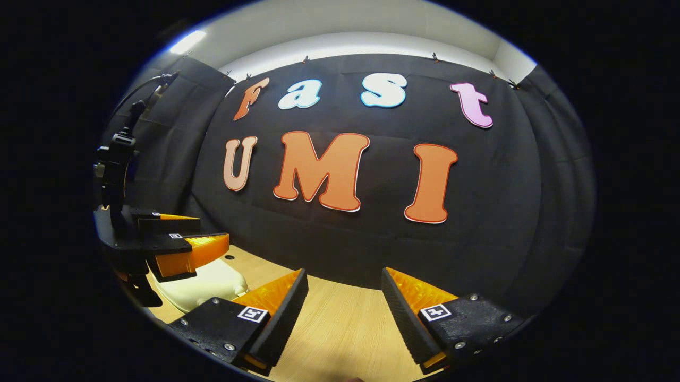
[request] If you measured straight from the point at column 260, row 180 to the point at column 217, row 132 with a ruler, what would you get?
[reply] I'd say 71.5 centimeters.
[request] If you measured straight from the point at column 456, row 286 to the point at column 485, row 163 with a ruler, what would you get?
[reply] I'd say 54.1 centimeters.
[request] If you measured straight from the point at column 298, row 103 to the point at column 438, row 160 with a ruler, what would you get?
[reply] I'd say 65.4 centimeters.
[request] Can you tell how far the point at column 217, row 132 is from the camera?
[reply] Maybe 88.0 centimeters.
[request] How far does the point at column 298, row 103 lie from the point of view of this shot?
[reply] Maybe 66.2 centimeters.
